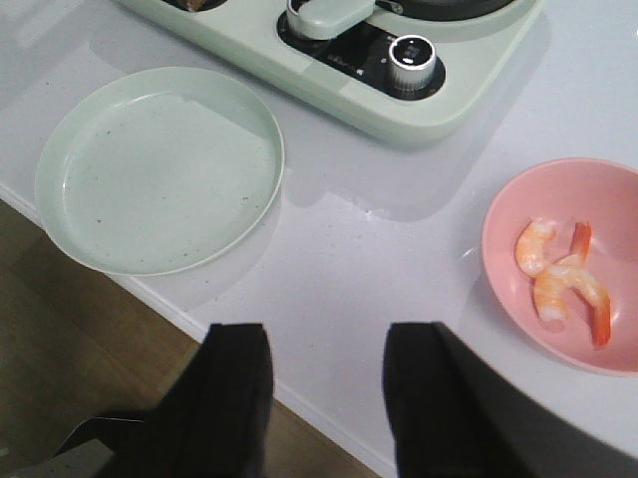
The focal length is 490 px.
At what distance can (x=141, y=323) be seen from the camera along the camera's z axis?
117.1cm

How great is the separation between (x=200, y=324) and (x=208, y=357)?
0.249m

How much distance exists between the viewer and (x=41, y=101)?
43.0cm

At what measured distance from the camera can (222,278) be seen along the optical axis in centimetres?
34.9

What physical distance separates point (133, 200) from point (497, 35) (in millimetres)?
300

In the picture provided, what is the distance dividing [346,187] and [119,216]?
173 mm

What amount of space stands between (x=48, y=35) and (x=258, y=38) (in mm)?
232

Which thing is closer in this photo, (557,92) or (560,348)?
(560,348)

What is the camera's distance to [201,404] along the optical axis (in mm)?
83

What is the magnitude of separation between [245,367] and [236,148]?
0.317 m

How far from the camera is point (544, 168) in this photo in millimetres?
315

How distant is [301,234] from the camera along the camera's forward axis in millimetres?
363

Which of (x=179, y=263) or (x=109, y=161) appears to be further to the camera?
(x=109, y=161)

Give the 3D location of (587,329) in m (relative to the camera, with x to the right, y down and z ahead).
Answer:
(0.173, 0.065, 0.316)

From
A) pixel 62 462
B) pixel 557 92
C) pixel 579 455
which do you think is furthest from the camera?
pixel 62 462

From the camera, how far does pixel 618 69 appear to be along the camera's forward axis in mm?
429

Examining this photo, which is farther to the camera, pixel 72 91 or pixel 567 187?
pixel 72 91

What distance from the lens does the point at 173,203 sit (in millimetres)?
372

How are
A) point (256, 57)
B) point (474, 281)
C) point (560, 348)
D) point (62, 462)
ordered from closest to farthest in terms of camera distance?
1. point (560, 348)
2. point (474, 281)
3. point (256, 57)
4. point (62, 462)

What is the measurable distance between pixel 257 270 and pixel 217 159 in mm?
99

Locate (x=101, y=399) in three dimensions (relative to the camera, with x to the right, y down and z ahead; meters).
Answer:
(-0.475, 0.381, 1.095)

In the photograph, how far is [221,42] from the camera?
0.386 metres

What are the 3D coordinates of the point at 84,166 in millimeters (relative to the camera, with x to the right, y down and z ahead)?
(-183, -48, 391)
